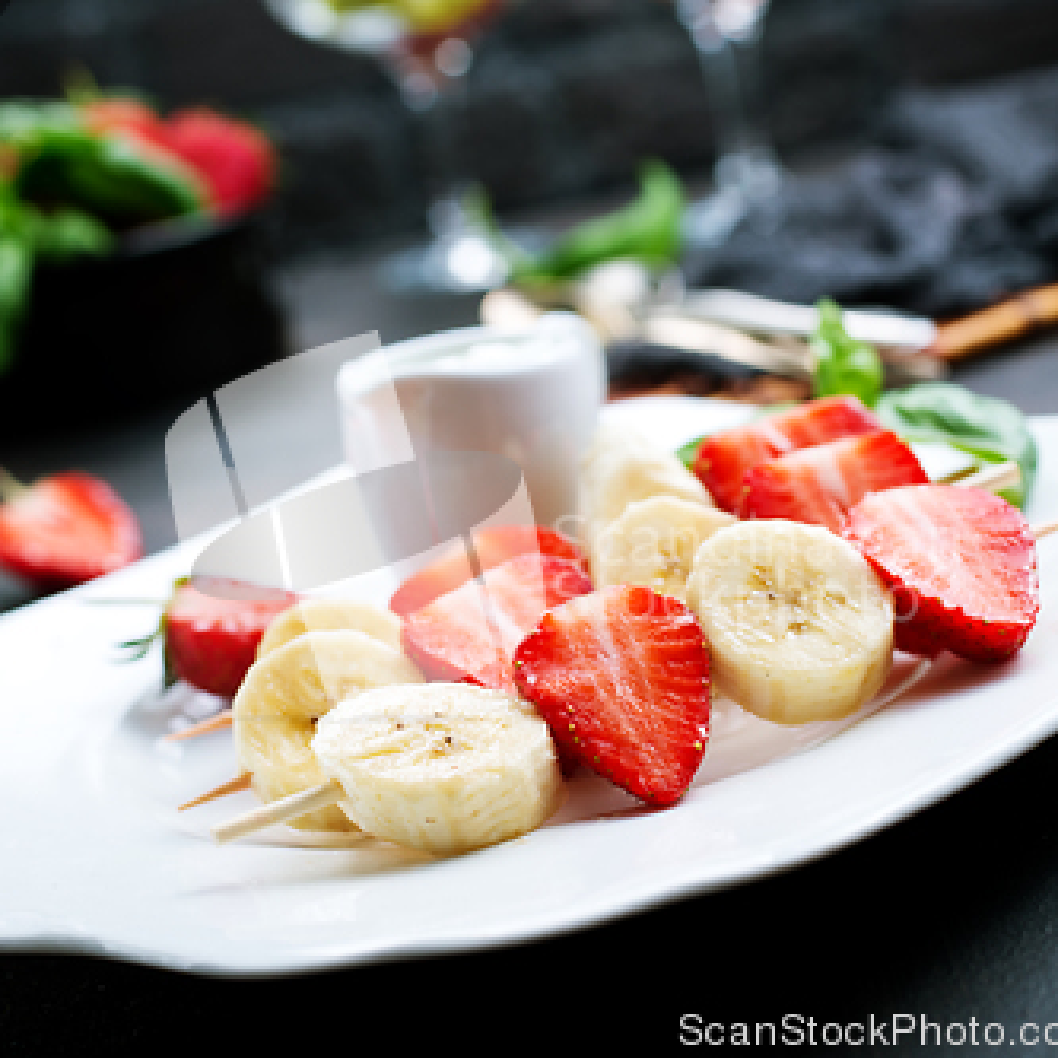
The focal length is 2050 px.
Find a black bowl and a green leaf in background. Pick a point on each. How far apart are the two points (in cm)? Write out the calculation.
Black bowl: at (128, 335), depth ≈ 64.3 cm
Green leaf in background: at (605, 233), depth ≈ 67.5 cm
Offset in the image plane ≈ 15.4 cm
Depth offset = 67.5 - 64.3 = 3.2 cm
Straight-line distance = √(offset in the image plane² + depth offset²) = √(15.4² + 3.2²) = 15.7 cm
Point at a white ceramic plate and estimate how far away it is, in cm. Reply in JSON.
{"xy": [141, 881], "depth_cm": 33.1}
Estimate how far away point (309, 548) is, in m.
0.409
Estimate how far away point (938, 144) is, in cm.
68.4
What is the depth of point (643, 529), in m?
0.377
